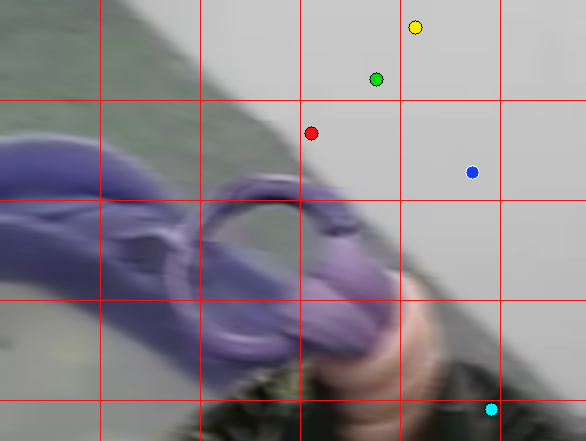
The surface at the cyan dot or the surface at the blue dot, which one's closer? the surface at the cyan dot
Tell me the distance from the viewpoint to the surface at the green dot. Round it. ~0.56 m
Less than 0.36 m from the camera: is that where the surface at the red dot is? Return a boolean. false
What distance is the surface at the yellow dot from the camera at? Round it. ~0.53 m
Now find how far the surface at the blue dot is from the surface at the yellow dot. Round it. ~0.09 m
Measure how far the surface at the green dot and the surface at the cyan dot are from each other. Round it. ~0.46 m
